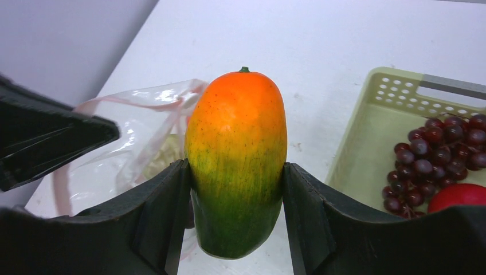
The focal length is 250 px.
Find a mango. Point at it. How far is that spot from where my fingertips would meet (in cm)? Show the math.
Where the fingertips would meet: at (236, 167), depth ≈ 14.9 cm
Mango: at (238, 126), depth ≈ 12.2 cm
Ahead = object depth - fingertip depth = 12.2 - 14.9 = -2.7 cm
Right of the fingertips ≈ 0.2 cm
Down from the fingertips ≈ -2.3 cm
Total distance = √(ahead² + right² + down²) = √((-2.7)² + 0.2² + (-2.3)²) = 3.6 cm
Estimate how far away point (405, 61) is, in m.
0.424
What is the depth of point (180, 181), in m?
0.120
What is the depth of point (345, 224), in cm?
6.0
